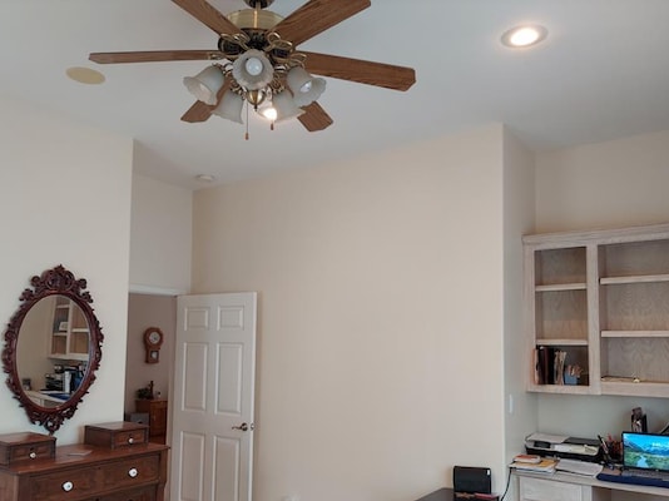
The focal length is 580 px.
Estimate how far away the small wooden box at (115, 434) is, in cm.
341.4
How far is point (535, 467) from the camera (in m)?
3.467
